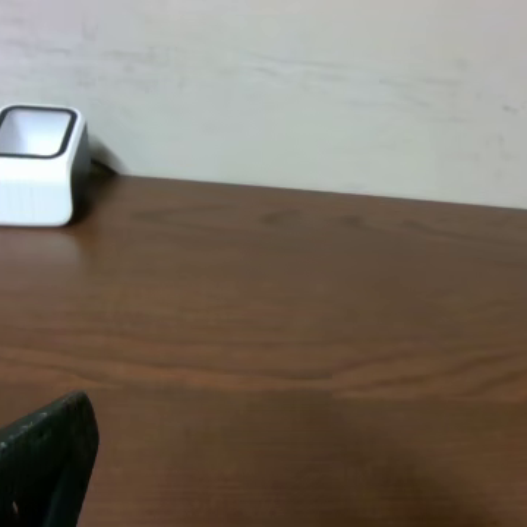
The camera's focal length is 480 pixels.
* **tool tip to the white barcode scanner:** 44.4 cm
